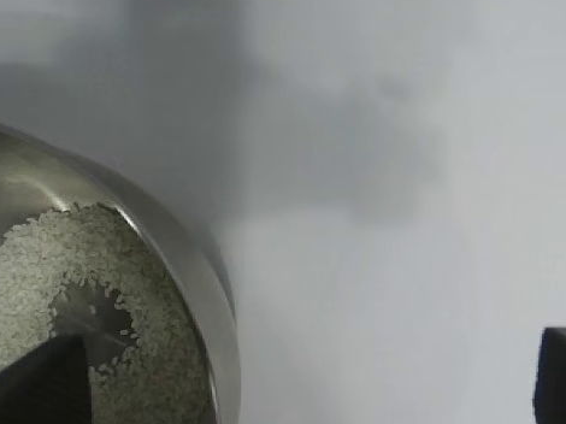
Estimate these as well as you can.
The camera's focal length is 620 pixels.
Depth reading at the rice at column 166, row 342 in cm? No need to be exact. 28
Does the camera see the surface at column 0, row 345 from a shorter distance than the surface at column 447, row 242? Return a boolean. false
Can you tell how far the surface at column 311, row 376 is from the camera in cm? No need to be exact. 27
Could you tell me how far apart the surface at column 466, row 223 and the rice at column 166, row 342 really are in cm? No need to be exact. 14
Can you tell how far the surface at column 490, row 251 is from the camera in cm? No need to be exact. 25
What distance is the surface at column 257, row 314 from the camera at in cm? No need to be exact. 28
